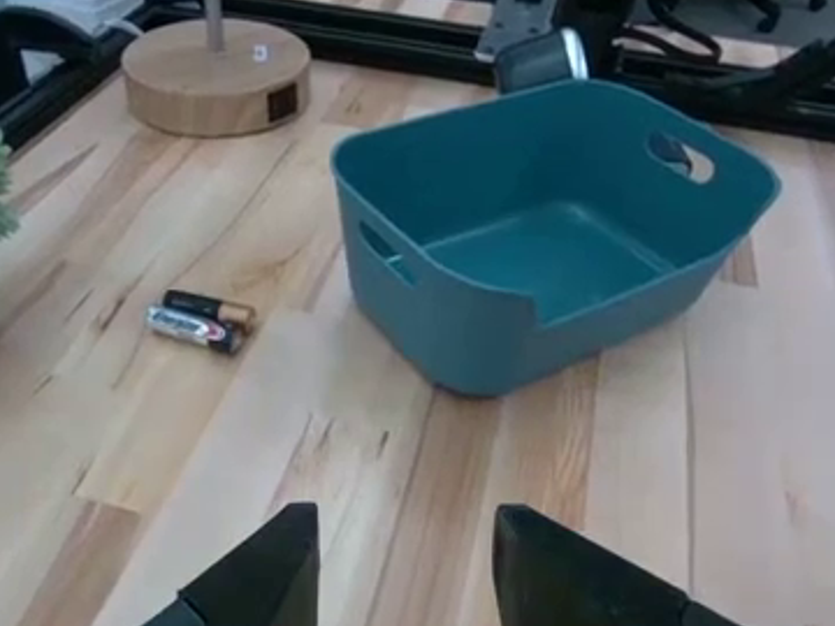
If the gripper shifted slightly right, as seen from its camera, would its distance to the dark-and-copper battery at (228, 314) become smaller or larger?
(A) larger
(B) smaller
A
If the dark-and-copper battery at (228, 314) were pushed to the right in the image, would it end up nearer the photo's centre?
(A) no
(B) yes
B
